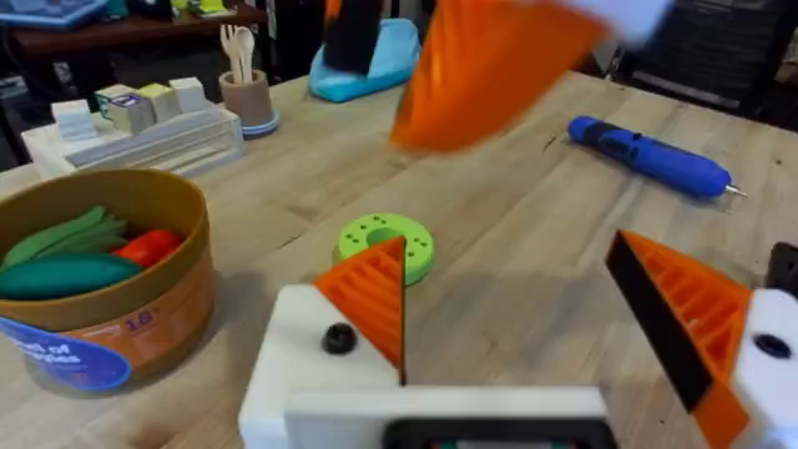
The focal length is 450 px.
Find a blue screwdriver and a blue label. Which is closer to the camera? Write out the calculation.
Blue screwdriver: at (648, 157), depth ≈ 56.4 cm
Blue label: at (62, 356), depth ≈ 26.3 cm
Depths: 26.3 < 56.4
Answer: blue label
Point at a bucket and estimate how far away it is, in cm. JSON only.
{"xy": [149, 293], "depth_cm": 26.3}
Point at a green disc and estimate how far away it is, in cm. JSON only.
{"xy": [418, 247], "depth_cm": 41.2}
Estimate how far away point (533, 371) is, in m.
0.34
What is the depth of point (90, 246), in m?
0.32
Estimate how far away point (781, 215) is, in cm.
53.5
